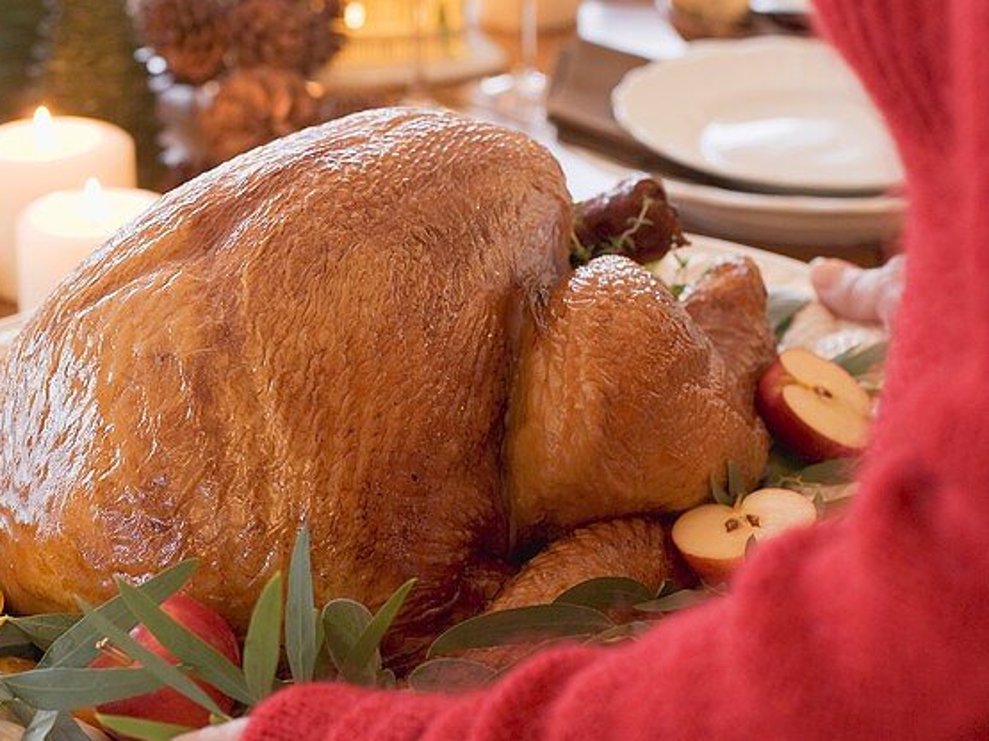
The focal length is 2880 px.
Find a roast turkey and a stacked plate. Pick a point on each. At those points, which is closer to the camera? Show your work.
Roast turkey: pixel (353, 382), depth ~ 102.1 cm
Stacked plate: pixel (763, 143), depth ~ 148.4 cm
Comparison: 102.1 < 148.4
Answer: roast turkey
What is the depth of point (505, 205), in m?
1.085
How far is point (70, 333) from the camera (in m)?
1.029
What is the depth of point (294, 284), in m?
1.019
